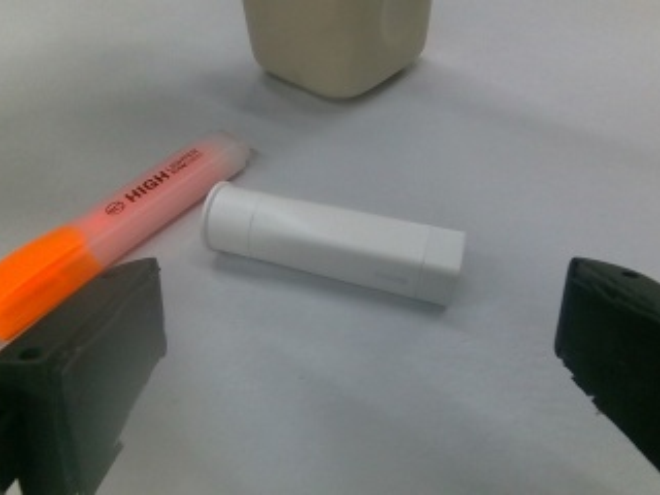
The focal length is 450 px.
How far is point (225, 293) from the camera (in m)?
0.160
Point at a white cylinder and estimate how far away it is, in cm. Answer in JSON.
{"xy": [333, 244], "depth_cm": 14.6}
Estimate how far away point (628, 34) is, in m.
0.270
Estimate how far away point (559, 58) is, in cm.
25.5
